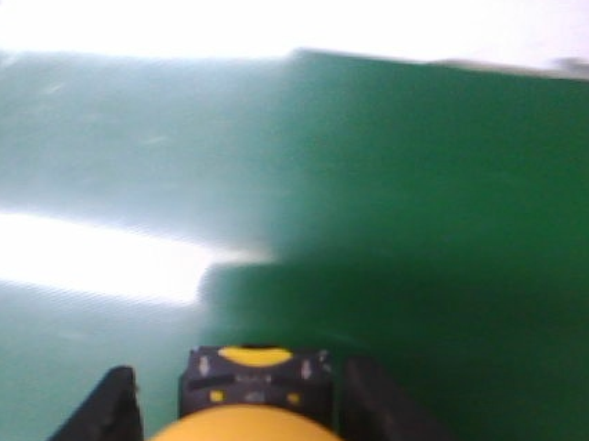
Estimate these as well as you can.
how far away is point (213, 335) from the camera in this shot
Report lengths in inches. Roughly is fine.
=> about 8 inches
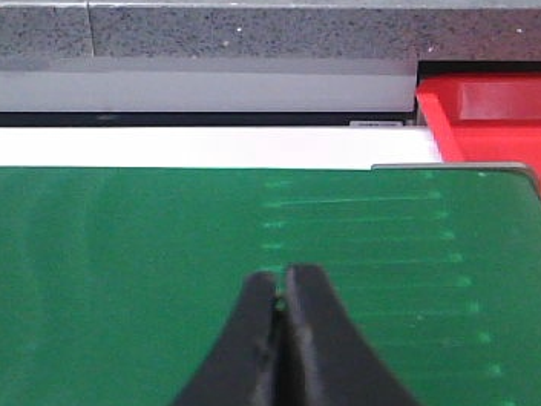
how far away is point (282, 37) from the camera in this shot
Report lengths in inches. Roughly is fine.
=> about 20 inches
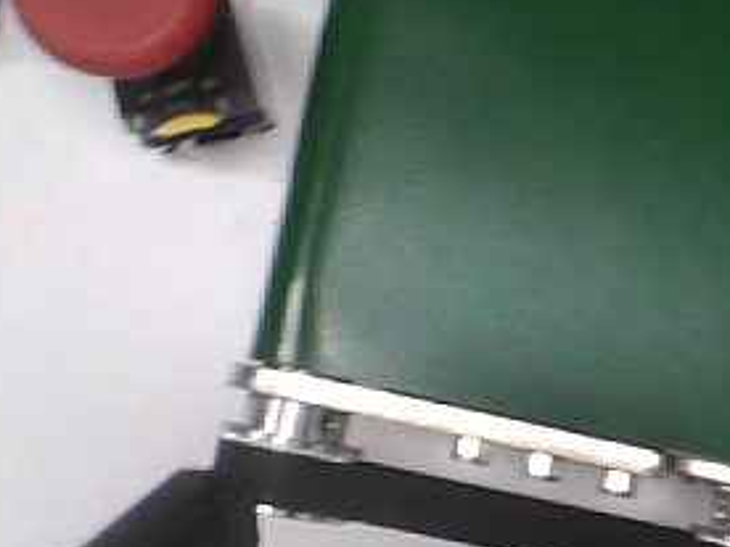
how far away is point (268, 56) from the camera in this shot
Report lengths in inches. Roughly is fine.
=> about 13 inches
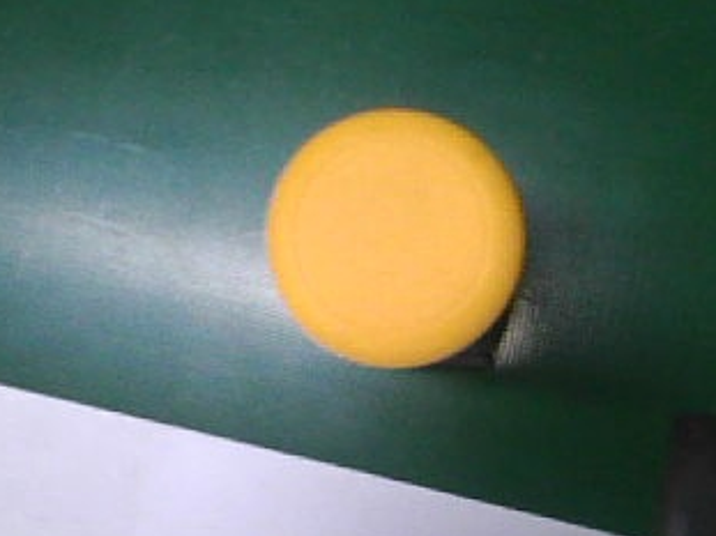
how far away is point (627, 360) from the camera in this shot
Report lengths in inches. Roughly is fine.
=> about 9 inches
